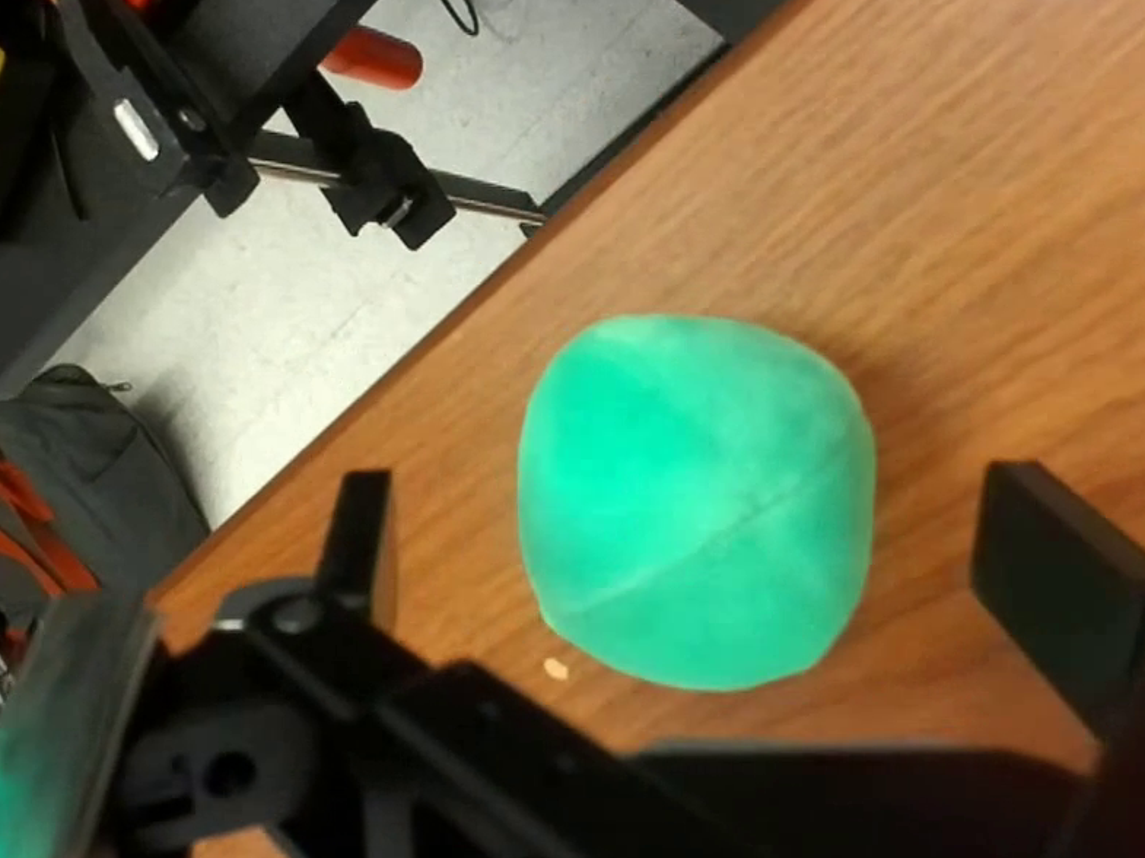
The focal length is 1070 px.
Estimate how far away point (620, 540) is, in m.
0.172
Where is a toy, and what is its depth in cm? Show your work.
Position in the image: (696, 508)
Endpoints: (691, 690), (700, 317)
Span in pixels = √((700 − 691)² + (690 − 317)²) = 373 px
Physical span ≈ 6.4 cm
Depth = focal length × physical span / span in pixels = 1070 × 6.4 / 373 = 18.4 cm
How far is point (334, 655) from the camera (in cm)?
10.7
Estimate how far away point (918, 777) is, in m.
0.092
